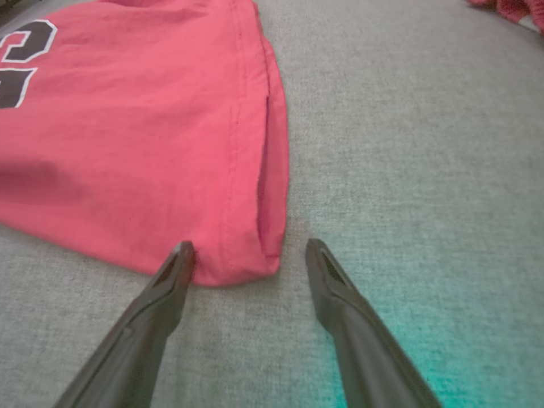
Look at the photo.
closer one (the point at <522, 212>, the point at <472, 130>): The point at <522, 212>.
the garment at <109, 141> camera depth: 125mm.
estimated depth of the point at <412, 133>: 132mm.
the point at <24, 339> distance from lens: 89mm.
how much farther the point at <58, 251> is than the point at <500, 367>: 28mm.
